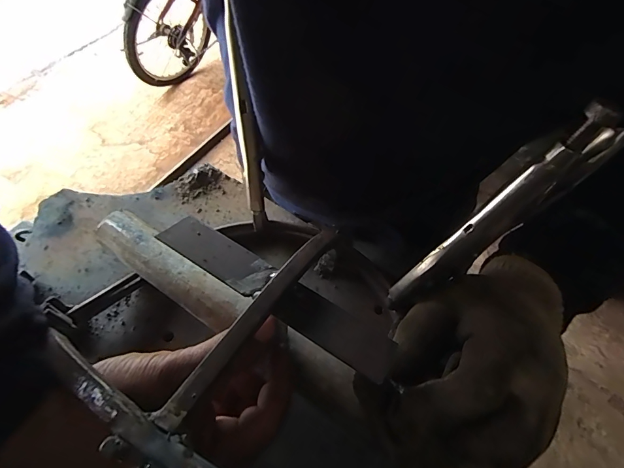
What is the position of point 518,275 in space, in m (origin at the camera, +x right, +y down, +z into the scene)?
(0.142, 0.029, 0.257)

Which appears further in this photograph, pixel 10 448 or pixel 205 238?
pixel 205 238

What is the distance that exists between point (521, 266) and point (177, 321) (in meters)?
0.255

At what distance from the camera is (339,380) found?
22.6cm

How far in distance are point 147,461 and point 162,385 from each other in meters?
0.033

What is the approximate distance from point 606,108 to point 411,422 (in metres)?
0.161

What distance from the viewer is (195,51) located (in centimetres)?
173.5

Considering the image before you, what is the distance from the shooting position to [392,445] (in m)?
0.181

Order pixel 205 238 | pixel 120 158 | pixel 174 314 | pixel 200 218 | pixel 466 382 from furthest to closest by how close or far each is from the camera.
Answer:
pixel 120 158 > pixel 200 218 > pixel 174 314 > pixel 205 238 > pixel 466 382

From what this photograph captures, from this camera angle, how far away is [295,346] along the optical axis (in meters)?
0.235

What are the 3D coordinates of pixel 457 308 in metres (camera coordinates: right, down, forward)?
(0.090, 0.046, 0.232)

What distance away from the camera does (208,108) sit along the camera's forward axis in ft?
5.444

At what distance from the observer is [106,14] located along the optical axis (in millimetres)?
1364

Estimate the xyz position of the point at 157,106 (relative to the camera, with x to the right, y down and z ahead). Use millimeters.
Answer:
(-697, -575, 1715)

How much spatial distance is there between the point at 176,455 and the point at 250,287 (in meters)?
0.082

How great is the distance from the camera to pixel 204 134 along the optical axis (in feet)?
5.189

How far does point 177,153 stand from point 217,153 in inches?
6.40

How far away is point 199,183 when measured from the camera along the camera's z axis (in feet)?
1.144

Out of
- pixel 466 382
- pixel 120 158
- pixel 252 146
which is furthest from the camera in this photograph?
pixel 120 158

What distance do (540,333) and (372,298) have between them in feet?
0.391

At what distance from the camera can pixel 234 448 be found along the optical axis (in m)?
0.179

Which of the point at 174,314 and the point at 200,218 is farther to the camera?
the point at 200,218

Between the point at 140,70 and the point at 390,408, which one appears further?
the point at 140,70
